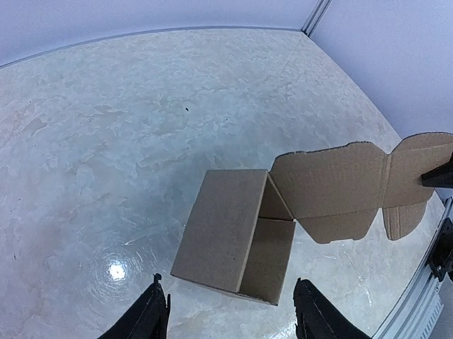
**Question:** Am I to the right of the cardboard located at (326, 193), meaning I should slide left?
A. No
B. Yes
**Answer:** A. No

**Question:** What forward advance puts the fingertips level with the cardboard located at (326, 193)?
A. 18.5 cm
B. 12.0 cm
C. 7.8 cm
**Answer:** B. 12.0 cm

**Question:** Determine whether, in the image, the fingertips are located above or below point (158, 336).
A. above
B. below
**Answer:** A. above

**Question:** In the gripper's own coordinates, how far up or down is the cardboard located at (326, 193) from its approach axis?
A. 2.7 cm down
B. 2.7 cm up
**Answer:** A. 2.7 cm down

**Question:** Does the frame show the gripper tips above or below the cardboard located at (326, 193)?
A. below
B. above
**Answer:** A. below

